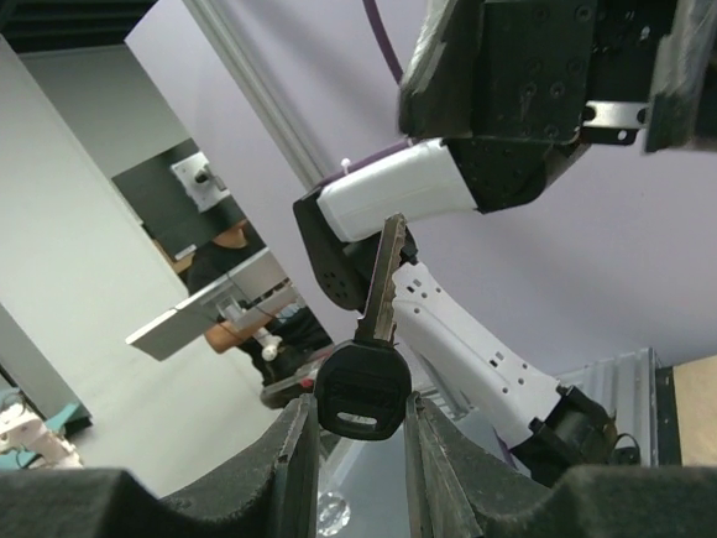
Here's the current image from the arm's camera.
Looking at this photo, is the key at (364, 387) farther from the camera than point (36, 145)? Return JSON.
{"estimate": false}
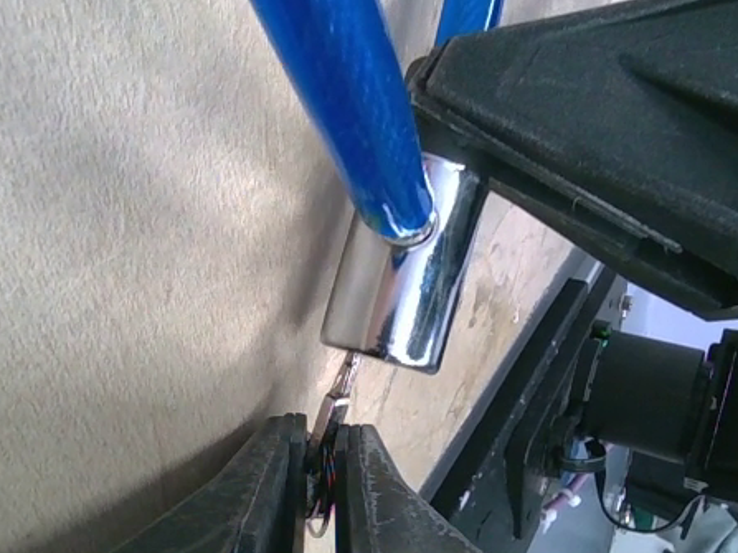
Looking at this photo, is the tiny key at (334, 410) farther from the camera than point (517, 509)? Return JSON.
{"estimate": false}
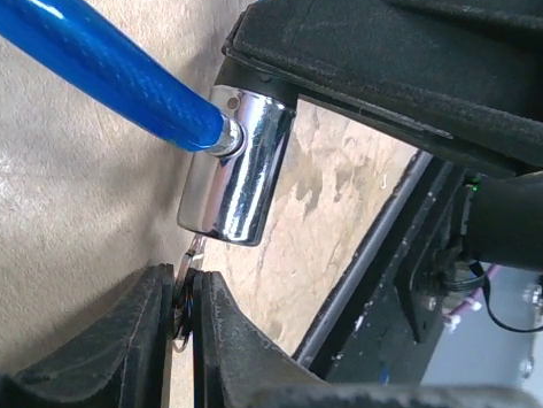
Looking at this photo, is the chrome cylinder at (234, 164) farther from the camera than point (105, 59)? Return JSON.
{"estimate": true}
